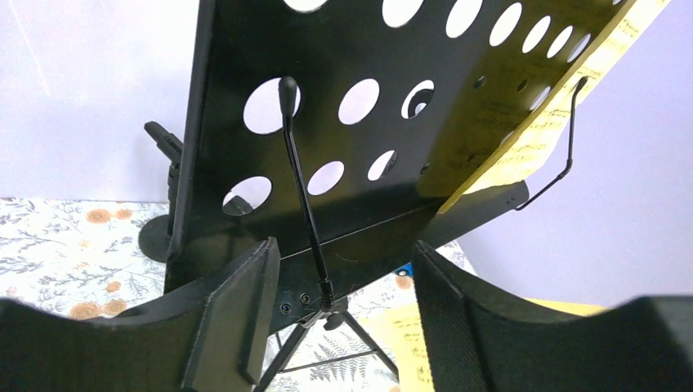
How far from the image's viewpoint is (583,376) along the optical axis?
0.145 ft

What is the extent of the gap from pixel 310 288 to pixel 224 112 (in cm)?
12.2

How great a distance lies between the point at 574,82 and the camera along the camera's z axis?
0.309 meters

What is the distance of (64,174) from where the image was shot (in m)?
0.626

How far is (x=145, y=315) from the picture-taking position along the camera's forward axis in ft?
0.220

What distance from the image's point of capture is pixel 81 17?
18.17 inches

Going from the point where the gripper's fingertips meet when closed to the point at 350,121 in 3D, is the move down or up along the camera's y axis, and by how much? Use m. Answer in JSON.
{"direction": "up", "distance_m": 0.053}

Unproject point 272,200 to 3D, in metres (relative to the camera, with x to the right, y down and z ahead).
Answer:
(-0.034, 0.000, 0.157)

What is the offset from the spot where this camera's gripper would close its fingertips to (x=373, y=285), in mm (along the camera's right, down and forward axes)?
(60, 174, 643)

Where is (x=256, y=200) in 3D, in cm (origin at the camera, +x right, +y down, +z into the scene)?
(-3.9, 0.0, 14.9)

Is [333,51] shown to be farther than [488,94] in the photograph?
No

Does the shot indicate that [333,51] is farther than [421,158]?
No

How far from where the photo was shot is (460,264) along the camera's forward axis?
0.957m

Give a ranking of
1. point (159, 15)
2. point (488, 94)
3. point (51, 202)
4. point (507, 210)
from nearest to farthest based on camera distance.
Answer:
1. point (488, 94)
2. point (507, 210)
3. point (159, 15)
4. point (51, 202)

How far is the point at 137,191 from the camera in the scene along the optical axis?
2.298ft

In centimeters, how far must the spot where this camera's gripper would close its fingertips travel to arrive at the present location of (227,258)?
5.8

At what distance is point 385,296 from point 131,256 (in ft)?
1.676

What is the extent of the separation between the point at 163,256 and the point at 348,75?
0.638 m

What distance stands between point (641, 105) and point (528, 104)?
23.32 inches

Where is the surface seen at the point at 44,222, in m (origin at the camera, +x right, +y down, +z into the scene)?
(-0.541, 0.040, 0.619)

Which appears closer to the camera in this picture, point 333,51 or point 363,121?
point 333,51

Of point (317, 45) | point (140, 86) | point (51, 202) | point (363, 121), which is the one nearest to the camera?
point (317, 45)

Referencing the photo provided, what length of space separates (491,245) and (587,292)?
0.869 ft

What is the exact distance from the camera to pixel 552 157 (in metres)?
0.836

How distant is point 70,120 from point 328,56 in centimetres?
62.6

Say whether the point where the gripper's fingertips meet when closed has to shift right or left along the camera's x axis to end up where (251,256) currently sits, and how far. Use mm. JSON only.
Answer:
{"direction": "left", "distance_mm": 31}

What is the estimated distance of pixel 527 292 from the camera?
0.886 metres
